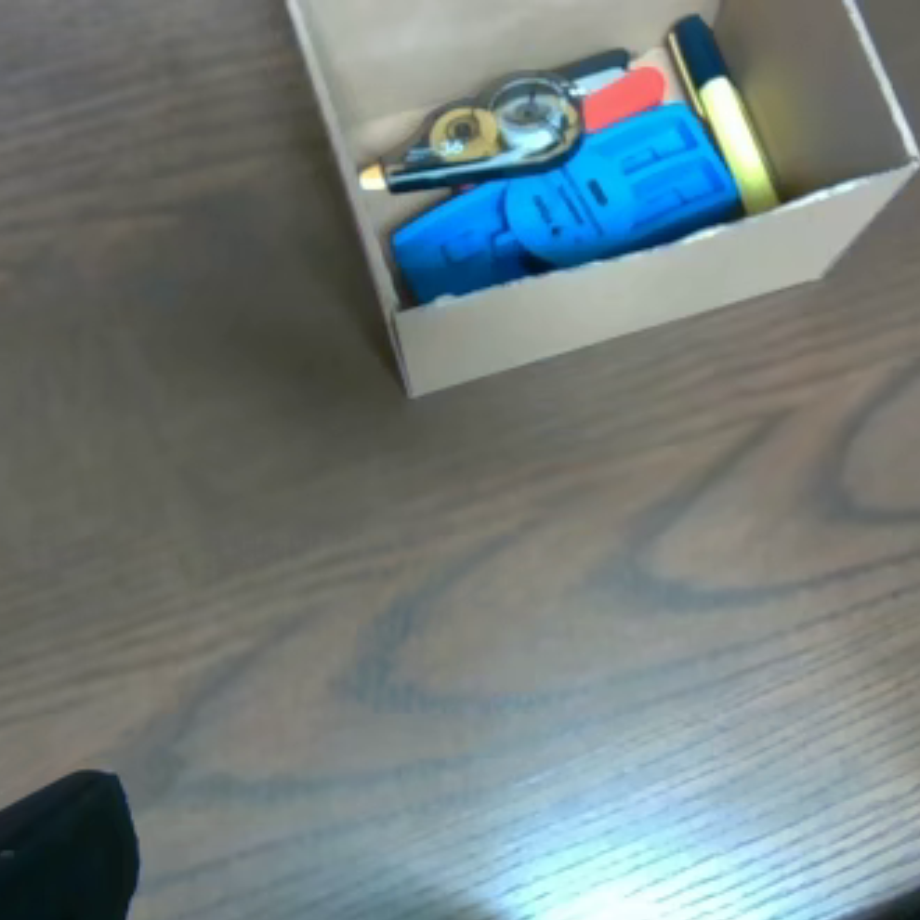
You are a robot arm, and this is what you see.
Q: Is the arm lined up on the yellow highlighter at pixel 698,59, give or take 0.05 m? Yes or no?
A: no
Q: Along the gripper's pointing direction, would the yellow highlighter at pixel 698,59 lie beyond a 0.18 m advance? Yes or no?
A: yes
